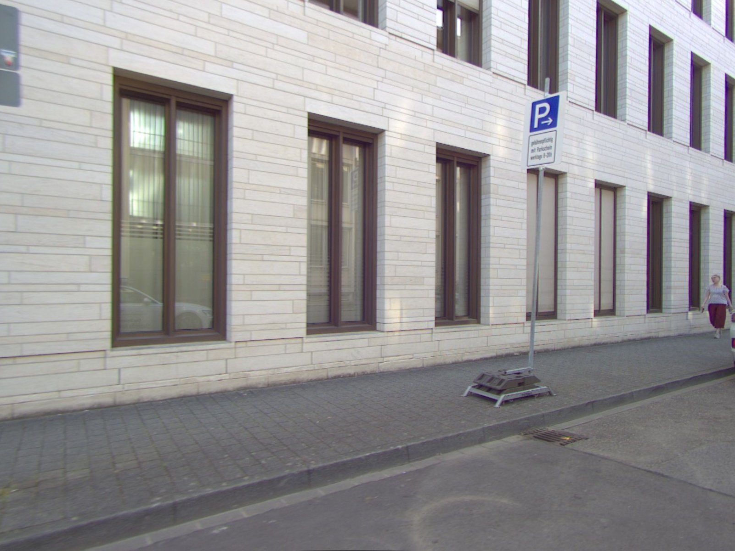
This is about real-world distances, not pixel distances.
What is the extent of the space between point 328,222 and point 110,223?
296 cm

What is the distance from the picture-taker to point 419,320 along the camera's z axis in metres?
7.45

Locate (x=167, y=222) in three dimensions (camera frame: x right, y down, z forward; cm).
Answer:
(-242, -61, 542)

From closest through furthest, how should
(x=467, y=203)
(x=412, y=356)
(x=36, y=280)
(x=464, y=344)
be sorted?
(x=36, y=280)
(x=412, y=356)
(x=464, y=344)
(x=467, y=203)

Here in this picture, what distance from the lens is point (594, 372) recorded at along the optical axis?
7.16m

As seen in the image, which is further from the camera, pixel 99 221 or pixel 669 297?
pixel 669 297

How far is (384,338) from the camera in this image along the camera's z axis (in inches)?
279

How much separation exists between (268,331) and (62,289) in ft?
7.74

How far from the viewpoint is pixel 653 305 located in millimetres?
12546

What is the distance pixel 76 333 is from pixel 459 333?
5.73 meters

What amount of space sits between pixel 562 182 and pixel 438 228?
3.36 metres

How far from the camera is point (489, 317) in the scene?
8445mm

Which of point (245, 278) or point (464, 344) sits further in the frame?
point (464, 344)

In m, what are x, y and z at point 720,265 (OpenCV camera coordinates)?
(11.79, -0.33, 15.43)

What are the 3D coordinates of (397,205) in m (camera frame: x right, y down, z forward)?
(0.47, -1.05, 7.18)

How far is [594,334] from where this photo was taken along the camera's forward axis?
10.5 metres

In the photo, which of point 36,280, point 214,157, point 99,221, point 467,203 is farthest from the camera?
point 467,203

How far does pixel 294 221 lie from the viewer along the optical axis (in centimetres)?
619

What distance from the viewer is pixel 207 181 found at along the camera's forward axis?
6128 millimetres

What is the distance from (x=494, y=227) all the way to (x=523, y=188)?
139 cm

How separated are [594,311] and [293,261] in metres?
8.01

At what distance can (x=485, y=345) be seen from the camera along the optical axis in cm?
839

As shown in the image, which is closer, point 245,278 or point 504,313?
point 245,278
